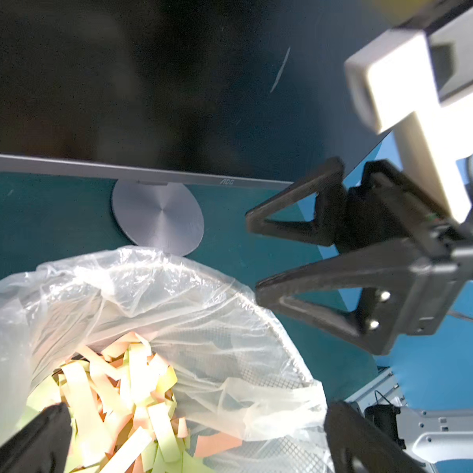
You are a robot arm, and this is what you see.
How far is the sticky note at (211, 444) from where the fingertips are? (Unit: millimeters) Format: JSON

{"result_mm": 207}

